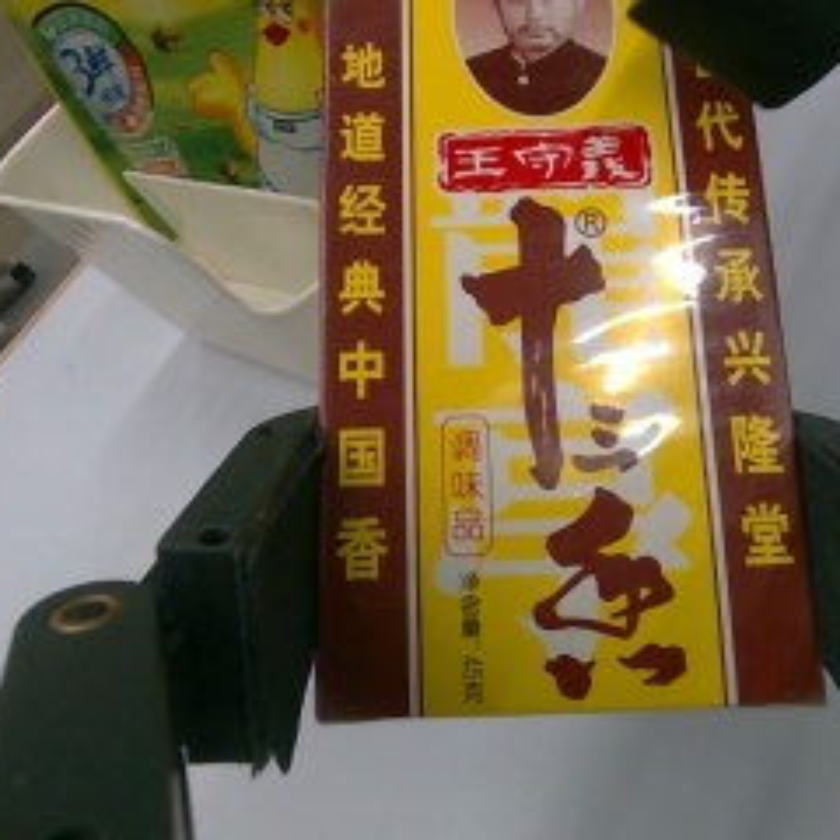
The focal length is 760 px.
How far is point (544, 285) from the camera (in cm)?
8.6
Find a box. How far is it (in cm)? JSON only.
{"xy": [568, 547], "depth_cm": 8.0}
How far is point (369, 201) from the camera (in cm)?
8.9
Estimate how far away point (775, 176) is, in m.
0.232
